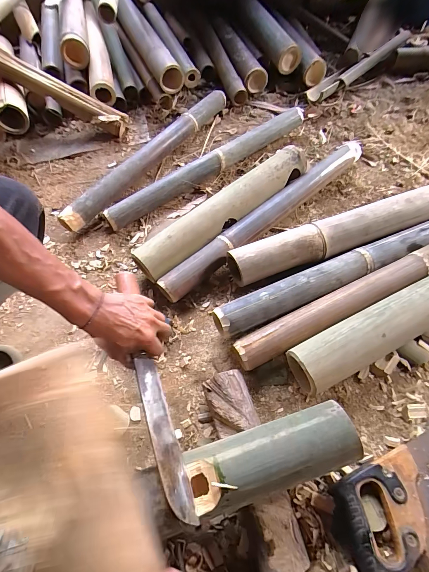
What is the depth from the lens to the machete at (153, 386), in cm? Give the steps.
Edge pixels: (121, 272), (188, 525)
Physical size across the line of sight ≈ 36.7 cm
Size in pixels = √((188 − 121)² + (525 − 272)²) = 262 px
Focal length ≈ 290 px
Distance from the camera = focal length × physical size ÷ size in pixels = 290 × 36.7 ÷ 262 = 40.6 cm
